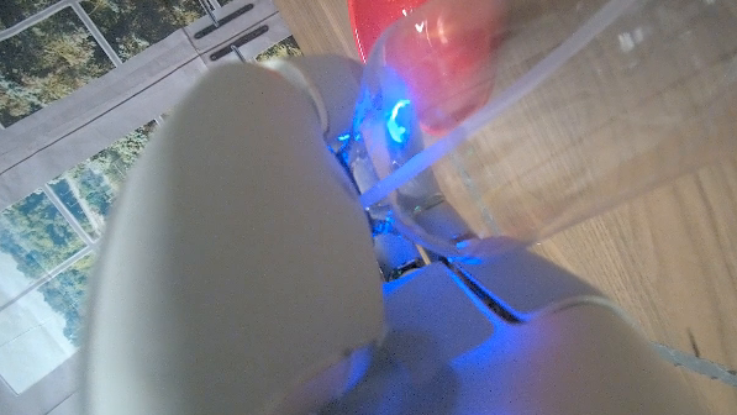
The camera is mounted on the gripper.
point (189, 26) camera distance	50.5 cm.
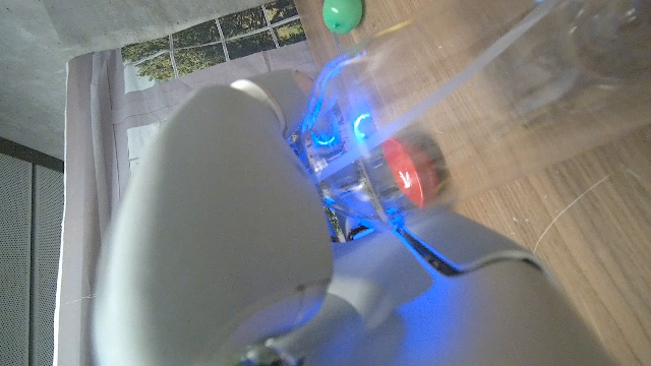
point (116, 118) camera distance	79.7 cm.
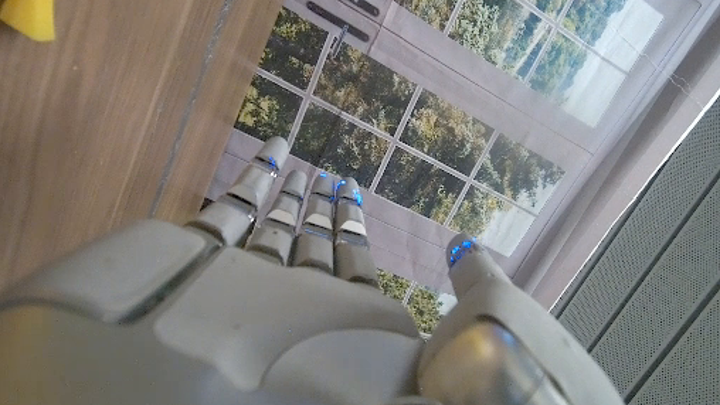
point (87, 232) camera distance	27.0 cm.
